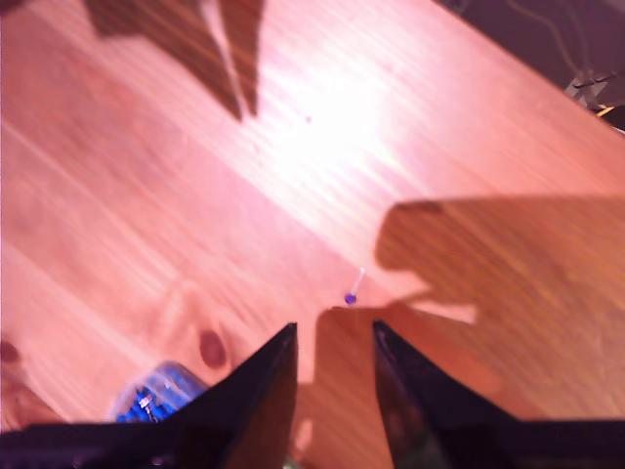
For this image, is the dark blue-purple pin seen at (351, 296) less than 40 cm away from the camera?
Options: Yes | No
Yes
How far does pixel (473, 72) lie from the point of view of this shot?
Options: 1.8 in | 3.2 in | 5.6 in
5.6 in
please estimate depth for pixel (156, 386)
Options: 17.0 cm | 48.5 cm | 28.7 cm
17.0 cm
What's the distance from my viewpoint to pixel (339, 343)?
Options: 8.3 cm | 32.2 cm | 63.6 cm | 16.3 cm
16.3 cm
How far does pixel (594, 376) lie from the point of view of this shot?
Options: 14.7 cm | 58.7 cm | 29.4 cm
14.7 cm
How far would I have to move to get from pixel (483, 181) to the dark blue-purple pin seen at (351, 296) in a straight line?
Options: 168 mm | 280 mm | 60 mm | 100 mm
60 mm
